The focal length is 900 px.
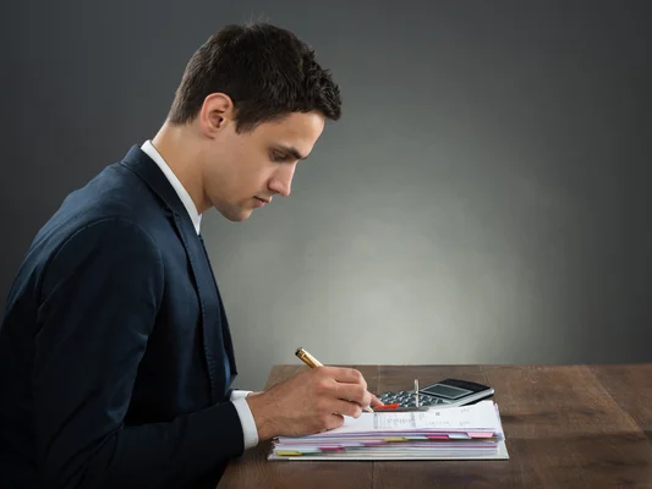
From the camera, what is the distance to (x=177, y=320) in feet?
4.35

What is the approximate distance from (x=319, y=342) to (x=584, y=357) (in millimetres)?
1008

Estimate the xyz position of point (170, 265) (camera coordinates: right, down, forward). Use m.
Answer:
(-0.23, 0.03, 1.32)

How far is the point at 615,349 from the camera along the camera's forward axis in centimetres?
340

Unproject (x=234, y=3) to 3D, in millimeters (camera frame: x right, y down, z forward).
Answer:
(-343, -902, 3348)

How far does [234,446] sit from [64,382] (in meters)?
0.25

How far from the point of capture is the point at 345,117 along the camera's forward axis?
11.1 ft

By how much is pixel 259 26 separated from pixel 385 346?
6.95 feet

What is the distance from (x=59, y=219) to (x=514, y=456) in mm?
743

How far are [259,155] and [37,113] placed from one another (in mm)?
2202

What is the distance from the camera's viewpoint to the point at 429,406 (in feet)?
4.84

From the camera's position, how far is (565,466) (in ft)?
3.96

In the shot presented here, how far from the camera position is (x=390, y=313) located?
3.44 meters

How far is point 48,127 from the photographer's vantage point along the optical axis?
135 inches

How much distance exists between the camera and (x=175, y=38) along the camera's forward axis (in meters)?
3.38

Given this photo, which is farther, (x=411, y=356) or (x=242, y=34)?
(x=411, y=356)

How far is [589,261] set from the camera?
336cm

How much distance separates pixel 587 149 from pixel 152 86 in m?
1.65

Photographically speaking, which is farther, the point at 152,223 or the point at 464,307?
the point at 464,307

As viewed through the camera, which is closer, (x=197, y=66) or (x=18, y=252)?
(x=197, y=66)

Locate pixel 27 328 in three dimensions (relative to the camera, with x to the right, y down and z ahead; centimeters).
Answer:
(-42, 12, 127)
